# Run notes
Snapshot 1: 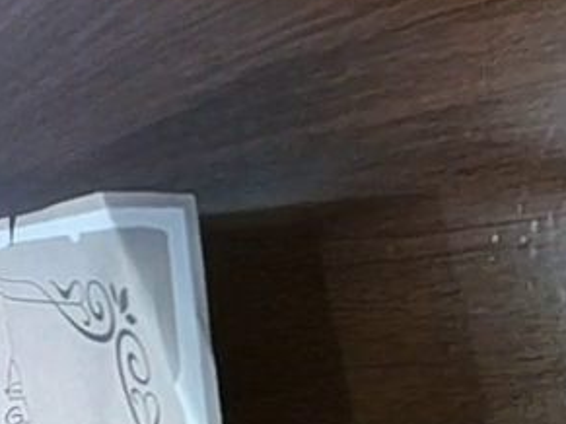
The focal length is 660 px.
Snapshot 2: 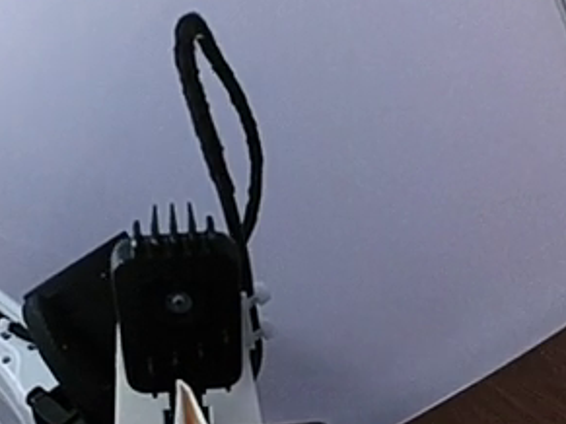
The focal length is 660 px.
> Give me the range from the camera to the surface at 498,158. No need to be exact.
I'd estimate 0.79 m.
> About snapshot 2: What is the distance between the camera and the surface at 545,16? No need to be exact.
Close to 0.78 m.
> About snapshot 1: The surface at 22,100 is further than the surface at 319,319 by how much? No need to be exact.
by 0.07 m
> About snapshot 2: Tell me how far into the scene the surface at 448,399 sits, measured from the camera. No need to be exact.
I'd estimate 0.76 m.
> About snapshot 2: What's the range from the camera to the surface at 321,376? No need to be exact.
It's about 0.78 m away.
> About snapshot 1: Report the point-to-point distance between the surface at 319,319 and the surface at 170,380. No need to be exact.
It comes to 0.04 m.
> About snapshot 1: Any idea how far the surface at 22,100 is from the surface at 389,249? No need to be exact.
Close to 0.14 m.
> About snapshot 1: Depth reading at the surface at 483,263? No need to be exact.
0.11 m from the camera.
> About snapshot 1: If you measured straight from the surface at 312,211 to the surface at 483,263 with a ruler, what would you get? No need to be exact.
Roughly 0.04 m in a straight line.
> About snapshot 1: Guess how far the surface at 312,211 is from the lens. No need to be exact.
0.13 m, roughly.
